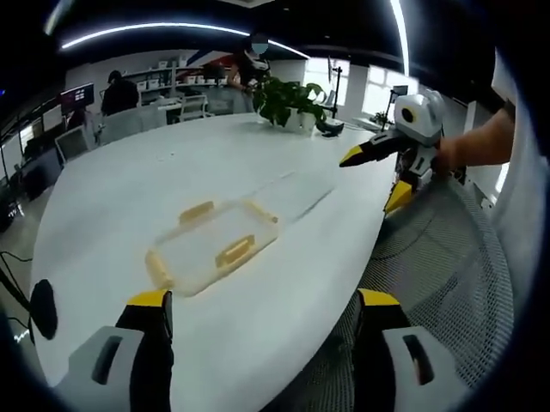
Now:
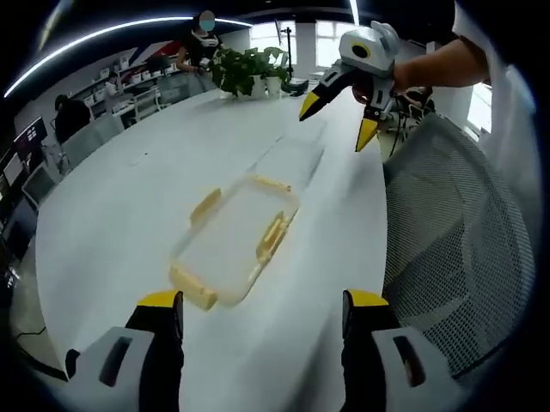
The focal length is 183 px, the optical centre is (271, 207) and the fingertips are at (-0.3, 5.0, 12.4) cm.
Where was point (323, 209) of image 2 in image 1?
[298, 245]
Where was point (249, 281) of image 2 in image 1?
[204, 283]
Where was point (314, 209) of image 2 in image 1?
[289, 242]
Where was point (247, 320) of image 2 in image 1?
[191, 313]
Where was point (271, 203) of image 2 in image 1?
[248, 225]
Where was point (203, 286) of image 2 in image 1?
[165, 272]
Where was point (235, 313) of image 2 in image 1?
[182, 303]
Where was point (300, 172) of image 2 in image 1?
[293, 208]
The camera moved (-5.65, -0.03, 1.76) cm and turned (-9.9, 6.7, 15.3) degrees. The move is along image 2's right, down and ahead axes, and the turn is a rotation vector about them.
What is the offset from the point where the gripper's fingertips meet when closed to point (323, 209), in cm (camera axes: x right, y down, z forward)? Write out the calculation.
Match in image 1: (298, 245)
Lens distortion: small
With the camera's turn undone = (298, 245) rotated by (9.9, -6.7, -15.3) degrees = (281, 208)
Parallax in x = 281 − 323 = -42 px
Pixels from centre = 281 − 271 = 10 px
Depth = (focal length × move right − pixels from centre × move ahead) / parallax = (183 × (-5.65) − 10 × 1.76) / (-42) = (-1033.95 − 17.6) / (-42) = -1051.55 / (-42) = 25.0 cm
Right of the camera ≈ 7.3 cm
Down from the camera ≈ 0.2 cm
From the fingertips = (right, down, depth) − fingertips = (7.3, 0.2, 25.0) − (-0.3, 5.0, 12.4) = (7.6, -4.8, 12.6) cm
Would the fingertips close on that exact spot? no
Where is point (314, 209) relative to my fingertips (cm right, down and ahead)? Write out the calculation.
Match in image 1: (289, 242)
Lens distortion: small
With the camera's turn undone = (289, 242) rotated by (9.9, -6.7, -15.3) degrees = (272, 207)
Parallax in x = 272 − 314 = -42 px
Pixels from centre = 272 − 271 = 1 px
Depth = (focal length × move right − pixels from centre × move ahead) / parallax = (183 × (-5.65) − 1 × 1.76) / (-42) = (-1033.95 − 1.76) / (-42) = -1035.71 / (-42) = 24.7 cm
Right of the camera = (x − centre x) × depth / focal length = (314 − 271) × 24.7 / 183 = 5.8 cm
Down from the camera = (y − centre y) × depth / focal length = (209 − 207) × 24.7 / 183 = 0.3 cm
From the fingertips = (right, down, depth) − fingertips = (5.8, 0.3, 24.7) − (-0.3, 5.0, 12.4) = (6.1, -4.7, 12.3) cm
Would the fingertips close on that exact spot? no
